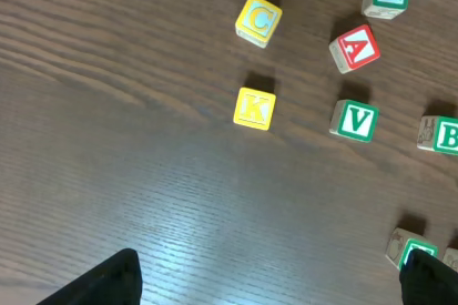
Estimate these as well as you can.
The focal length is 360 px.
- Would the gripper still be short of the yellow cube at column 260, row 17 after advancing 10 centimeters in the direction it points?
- yes
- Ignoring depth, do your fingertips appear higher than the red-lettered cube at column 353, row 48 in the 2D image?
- No.
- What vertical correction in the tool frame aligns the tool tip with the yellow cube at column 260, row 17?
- It's 3.6 centimeters up.
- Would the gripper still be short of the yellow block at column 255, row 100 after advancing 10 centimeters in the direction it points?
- yes
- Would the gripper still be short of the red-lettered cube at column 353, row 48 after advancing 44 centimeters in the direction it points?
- no
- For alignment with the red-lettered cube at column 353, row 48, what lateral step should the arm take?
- Maybe 7.0 centimeters right.
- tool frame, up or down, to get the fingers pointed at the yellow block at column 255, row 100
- It's down.
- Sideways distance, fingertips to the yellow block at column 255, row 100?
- Close to 1.1 centimeters left.
